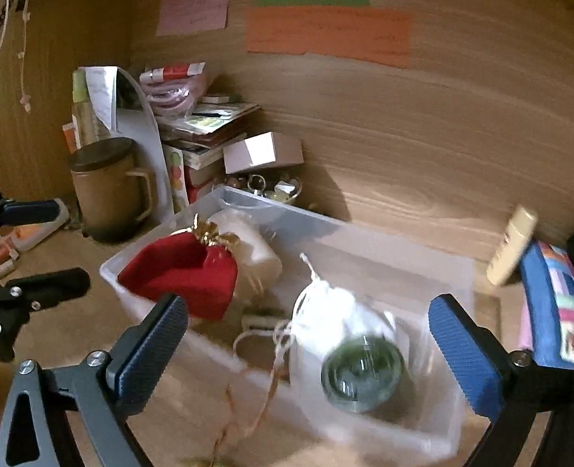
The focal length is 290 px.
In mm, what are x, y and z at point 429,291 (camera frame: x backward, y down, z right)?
(-245, 56, 134)

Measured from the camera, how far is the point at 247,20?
295 mm

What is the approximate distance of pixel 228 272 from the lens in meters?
0.21

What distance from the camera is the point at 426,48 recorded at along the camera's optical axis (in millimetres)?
229

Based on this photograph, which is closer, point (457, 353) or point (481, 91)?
point (457, 353)

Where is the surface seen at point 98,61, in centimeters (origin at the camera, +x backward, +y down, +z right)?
(-34.8, -28.3, -33.0)

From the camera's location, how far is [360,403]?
4.39 inches

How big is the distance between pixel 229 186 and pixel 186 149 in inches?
2.96

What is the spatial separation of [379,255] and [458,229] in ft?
0.48

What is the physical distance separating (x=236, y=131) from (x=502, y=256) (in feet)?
1.18

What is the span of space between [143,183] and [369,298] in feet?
0.97

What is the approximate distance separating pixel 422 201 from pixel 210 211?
0.809 ft

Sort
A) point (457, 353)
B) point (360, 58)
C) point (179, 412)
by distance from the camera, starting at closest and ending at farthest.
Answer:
point (457, 353)
point (179, 412)
point (360, 58)

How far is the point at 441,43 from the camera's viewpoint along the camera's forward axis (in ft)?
0.72

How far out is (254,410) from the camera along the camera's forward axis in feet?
0.60

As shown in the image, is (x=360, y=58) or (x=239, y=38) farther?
(x=239, y=38)

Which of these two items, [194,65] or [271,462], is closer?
[271,462]

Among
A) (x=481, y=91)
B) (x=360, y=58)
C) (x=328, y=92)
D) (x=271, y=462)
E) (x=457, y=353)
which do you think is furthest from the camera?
(x=328, y=92)

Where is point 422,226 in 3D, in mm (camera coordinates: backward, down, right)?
(-337, -8, 171)

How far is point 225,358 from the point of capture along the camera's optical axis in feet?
0.47

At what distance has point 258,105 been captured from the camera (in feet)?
1.17

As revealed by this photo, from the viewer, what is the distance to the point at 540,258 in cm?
22.1

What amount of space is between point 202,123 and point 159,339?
0.27 meters
